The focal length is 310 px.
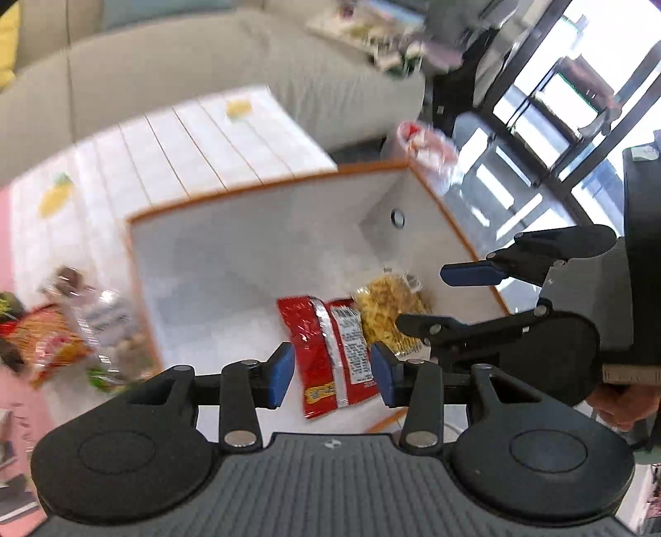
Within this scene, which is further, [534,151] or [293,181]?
[534,151]

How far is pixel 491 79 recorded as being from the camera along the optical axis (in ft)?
3.14

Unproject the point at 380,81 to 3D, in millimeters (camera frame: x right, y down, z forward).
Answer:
(138, -557, 749)

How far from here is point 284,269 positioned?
0.34m

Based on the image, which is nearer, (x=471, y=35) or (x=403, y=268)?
(x=403, y=268)

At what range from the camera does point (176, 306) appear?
0.28 metres

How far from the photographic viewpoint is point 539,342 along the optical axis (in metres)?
0.12

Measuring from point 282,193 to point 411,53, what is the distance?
84.5 centimetres

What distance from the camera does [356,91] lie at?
71.8 centimetres

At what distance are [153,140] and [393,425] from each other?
499 millimetres

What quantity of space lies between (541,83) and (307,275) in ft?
6.78

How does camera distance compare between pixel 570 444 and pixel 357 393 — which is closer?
pixel 570 444

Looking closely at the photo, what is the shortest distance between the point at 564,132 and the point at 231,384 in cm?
202.3

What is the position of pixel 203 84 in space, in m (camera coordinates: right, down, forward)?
(-0.247, -0.367, 0.470)

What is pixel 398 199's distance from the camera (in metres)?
0.36

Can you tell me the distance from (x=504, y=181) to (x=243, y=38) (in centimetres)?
180.6

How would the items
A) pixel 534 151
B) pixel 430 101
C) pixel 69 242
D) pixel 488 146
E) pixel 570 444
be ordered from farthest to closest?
pixel 488 146 > pixel 534 151 > pixel 430 101 > pixel 69 242 > pixel 570 444

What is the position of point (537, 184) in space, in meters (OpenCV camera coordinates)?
(1.367, -0.610, 1.663)

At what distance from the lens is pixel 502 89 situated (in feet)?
5.15

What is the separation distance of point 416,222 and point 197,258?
0.803 feet

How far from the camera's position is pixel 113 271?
27.7 centimetres

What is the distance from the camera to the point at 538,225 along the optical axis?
164.8cm

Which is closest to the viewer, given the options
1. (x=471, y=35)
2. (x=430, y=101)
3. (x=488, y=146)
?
(x=471, y=35)
